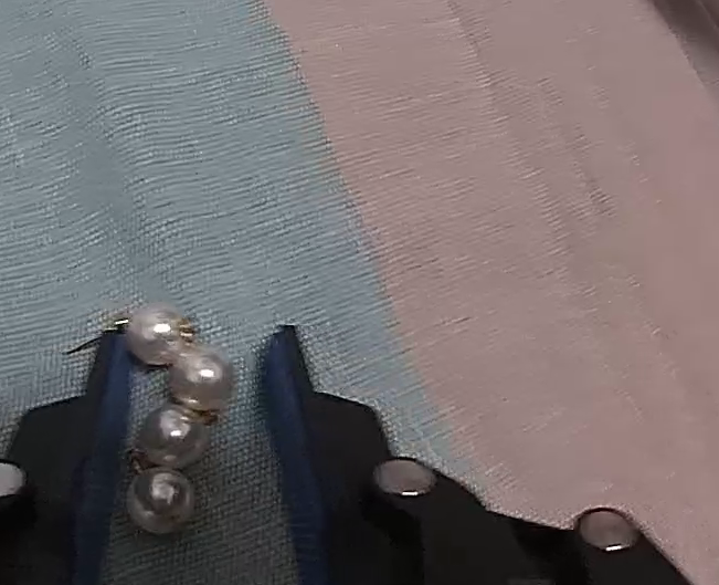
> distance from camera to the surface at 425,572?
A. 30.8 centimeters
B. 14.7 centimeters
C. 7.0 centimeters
C.
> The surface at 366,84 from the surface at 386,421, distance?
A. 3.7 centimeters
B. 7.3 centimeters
B.
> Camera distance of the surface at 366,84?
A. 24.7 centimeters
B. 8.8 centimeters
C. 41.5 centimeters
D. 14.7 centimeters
D.
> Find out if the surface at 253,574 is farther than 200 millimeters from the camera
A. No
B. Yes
A.
